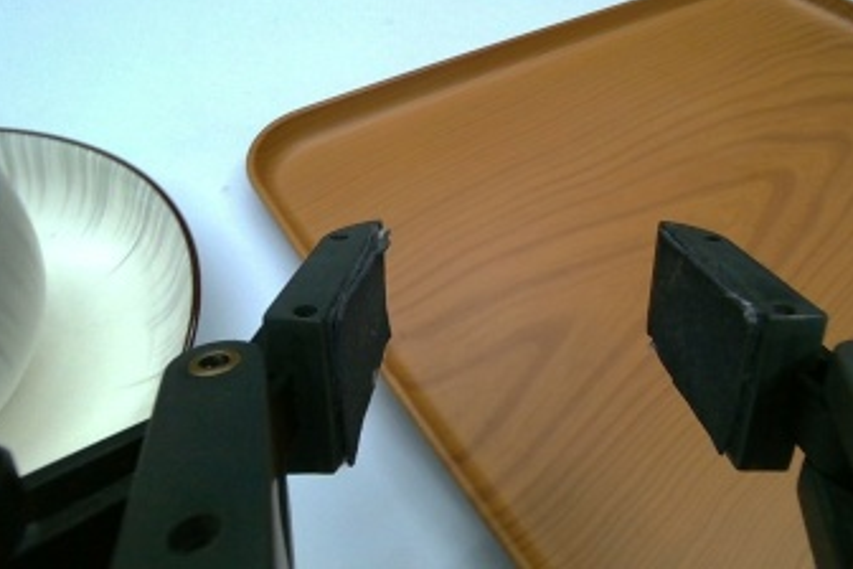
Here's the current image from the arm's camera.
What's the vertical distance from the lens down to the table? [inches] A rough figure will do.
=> 6in
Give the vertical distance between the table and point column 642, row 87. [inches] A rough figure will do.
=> 0in
